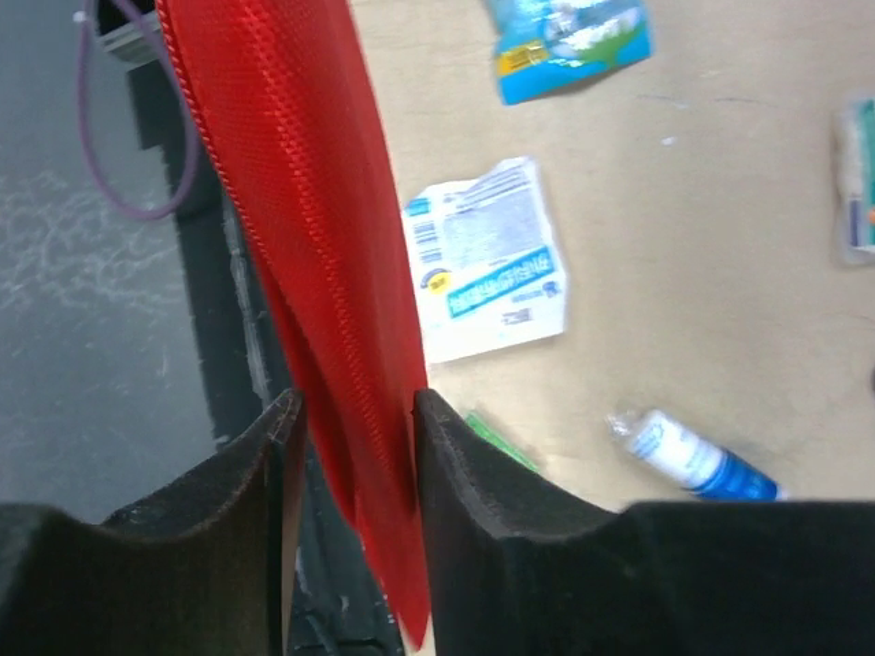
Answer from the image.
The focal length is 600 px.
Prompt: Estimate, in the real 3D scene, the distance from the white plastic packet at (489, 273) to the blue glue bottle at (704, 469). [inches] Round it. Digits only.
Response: 6

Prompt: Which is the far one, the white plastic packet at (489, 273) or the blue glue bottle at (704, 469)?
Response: white plastic packet

